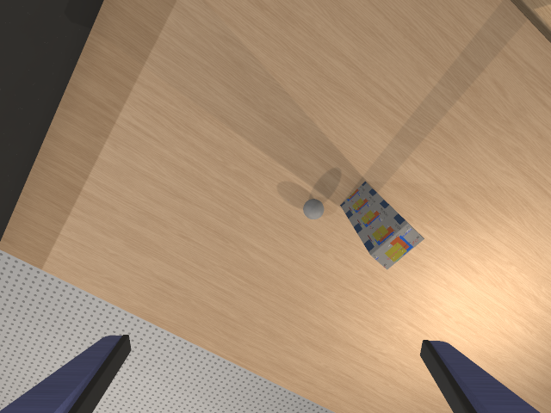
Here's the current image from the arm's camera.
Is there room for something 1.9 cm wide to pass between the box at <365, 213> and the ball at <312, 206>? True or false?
true
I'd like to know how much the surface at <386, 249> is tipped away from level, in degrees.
1
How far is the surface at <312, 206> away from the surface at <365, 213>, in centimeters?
11.0
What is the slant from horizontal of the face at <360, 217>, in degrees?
90
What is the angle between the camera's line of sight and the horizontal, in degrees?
69
